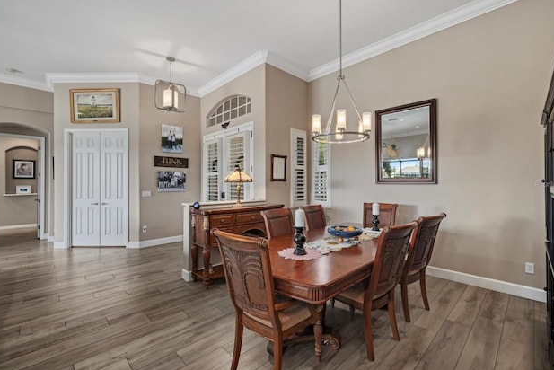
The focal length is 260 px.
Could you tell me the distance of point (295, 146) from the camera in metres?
4.77

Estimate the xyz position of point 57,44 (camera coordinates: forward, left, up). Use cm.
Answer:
(398, 343, 219)

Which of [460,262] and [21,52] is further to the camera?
[21,52]

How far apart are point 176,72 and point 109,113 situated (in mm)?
1595

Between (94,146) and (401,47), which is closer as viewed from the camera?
(401,47)

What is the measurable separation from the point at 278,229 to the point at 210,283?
4.30 ft

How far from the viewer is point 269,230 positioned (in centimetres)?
271

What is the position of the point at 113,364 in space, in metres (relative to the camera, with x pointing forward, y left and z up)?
(1.88, 1.19, -1.31)

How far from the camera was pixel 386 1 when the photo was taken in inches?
119

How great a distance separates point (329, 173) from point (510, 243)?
257 centimetres

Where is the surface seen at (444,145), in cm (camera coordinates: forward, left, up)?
(335, -221, 53)

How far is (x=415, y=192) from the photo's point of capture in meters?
3.63

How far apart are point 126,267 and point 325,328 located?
330 centimetres

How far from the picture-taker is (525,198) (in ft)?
9.17

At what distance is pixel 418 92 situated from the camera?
3580 mm

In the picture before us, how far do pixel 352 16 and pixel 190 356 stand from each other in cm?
408

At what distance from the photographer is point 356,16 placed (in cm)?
330

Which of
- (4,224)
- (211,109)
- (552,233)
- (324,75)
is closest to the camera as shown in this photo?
(552,233)

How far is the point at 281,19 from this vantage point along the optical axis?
337 centimetres

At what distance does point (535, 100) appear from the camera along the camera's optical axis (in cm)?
274

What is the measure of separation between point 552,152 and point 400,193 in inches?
73.2

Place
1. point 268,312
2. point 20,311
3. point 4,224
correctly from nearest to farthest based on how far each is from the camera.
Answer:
point 268,312 < point 20,311 < point 4,224

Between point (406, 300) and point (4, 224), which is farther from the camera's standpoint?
point (4, 224)
